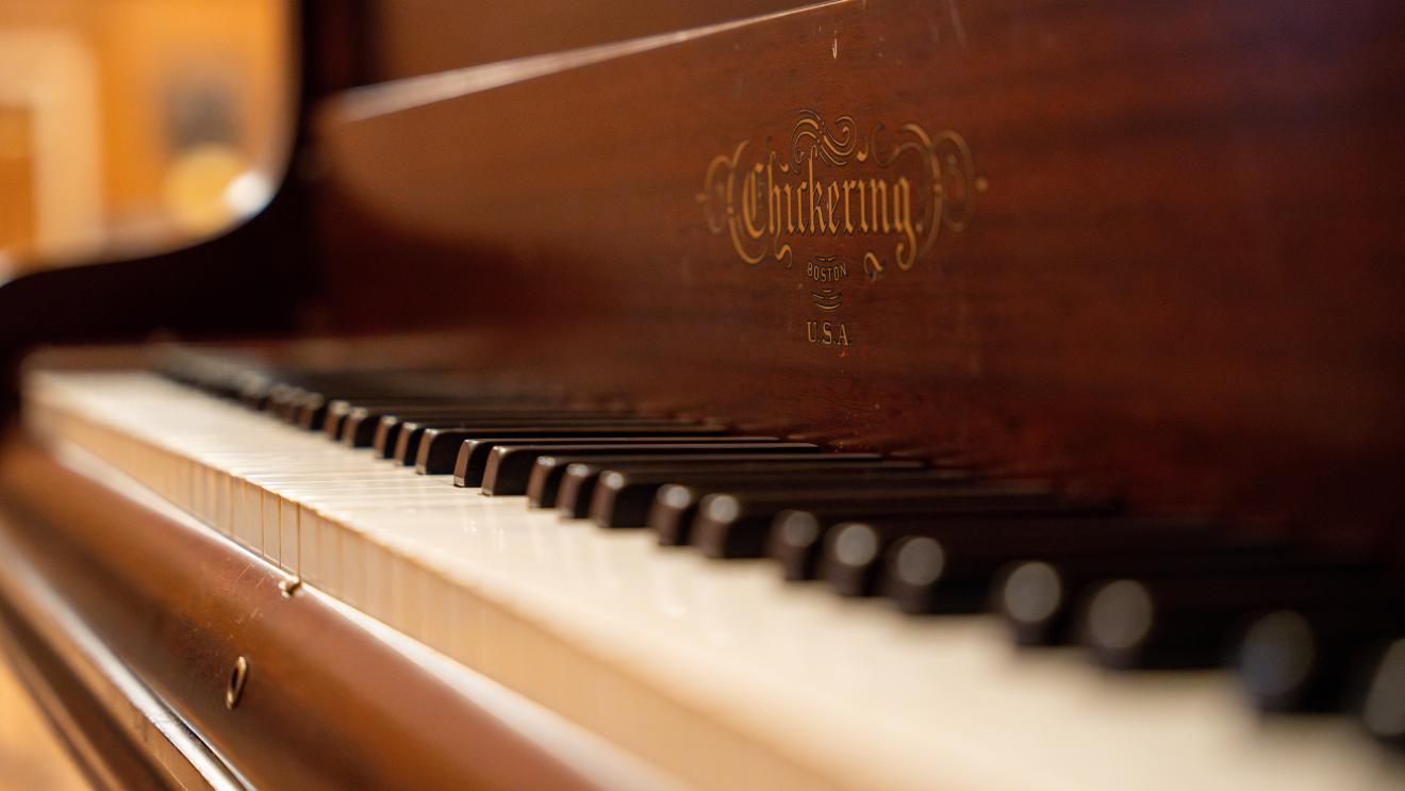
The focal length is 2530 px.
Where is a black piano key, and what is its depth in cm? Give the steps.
Position in the image: (850, 500)
Edge pixels: (657, 504), (1063, 497)
Size in the image = √((1063 − 657)² + (504 − 497)²) = 406 px
Actual size ≈ 7.5 cm
Distance = focal length × actual size / size in the image = 2530 × 7.5 / 406 = 46.7 cm
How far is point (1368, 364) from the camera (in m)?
0.416
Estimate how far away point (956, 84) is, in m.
0.520
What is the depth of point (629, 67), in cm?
69.4
